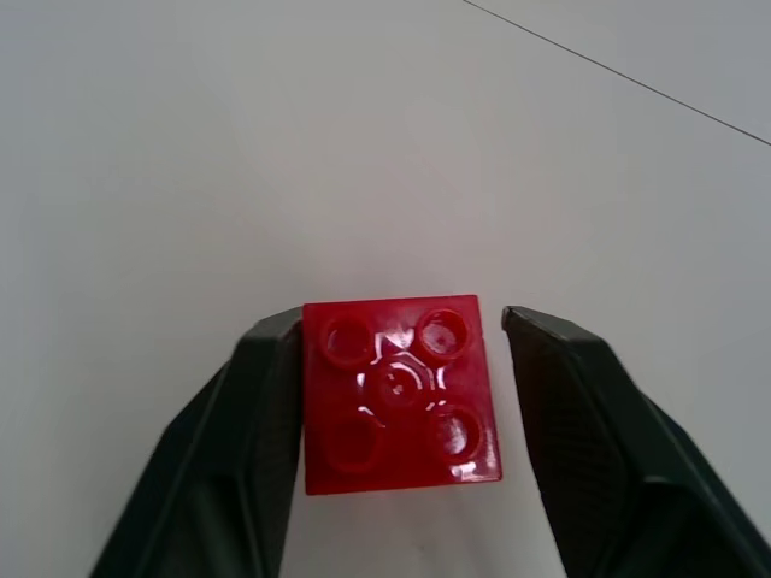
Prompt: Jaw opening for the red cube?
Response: ~32 mm

